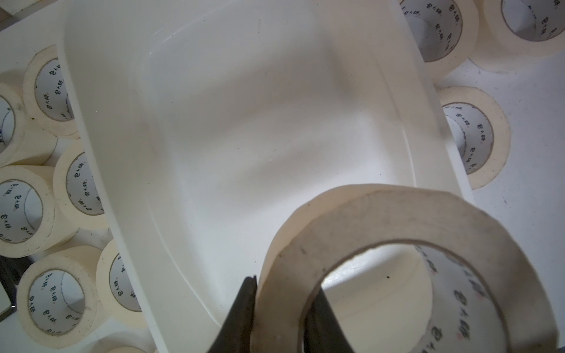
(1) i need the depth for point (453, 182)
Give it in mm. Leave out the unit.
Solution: 199
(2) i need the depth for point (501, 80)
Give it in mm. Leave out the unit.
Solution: 256
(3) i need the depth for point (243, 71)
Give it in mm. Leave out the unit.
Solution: 276
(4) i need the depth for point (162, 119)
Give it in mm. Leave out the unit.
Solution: 284
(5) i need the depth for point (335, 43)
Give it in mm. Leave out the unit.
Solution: 267
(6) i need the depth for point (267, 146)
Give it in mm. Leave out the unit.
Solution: 274
